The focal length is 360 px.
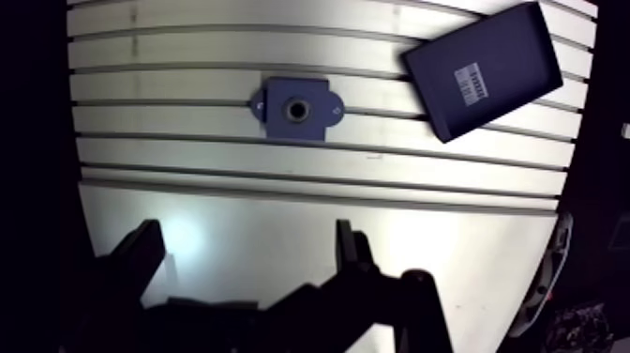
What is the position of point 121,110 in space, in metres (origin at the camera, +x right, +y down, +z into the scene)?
(-0.274, -0.110, 0.459)

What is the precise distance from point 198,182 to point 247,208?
0.08 meters

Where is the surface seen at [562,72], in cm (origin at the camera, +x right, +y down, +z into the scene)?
(37.7, -17.0, 42.4)

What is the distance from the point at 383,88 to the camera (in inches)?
17.51

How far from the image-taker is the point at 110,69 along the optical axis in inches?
17.25

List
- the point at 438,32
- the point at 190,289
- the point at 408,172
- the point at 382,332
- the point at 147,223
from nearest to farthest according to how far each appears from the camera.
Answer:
the point at 147,223, the point at 438,32, the point at 408,172, the point at 190,289, the point at 382,332

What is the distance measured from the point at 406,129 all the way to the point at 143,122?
1.199 ft

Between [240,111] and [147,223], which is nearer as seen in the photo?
[147,223]

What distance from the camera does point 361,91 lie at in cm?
44.8

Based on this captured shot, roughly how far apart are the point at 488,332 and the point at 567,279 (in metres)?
1.72

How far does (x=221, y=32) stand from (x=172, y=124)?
0.472ft

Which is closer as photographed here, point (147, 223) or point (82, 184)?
point (147, 223)

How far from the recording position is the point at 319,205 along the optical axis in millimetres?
502

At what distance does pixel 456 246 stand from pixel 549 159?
209 mm

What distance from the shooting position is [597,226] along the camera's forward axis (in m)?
1.62

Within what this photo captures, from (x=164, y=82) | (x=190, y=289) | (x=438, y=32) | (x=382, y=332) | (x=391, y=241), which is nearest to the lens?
(x=438, y=32)

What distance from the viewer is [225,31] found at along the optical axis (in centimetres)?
41.8

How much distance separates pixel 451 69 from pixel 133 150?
1.507 ft

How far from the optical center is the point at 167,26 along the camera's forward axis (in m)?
0.42

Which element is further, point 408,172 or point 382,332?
point 382,332

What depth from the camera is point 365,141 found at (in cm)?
47.4

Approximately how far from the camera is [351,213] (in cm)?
50.7

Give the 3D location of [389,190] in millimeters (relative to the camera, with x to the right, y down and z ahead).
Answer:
(111, 5, 504)
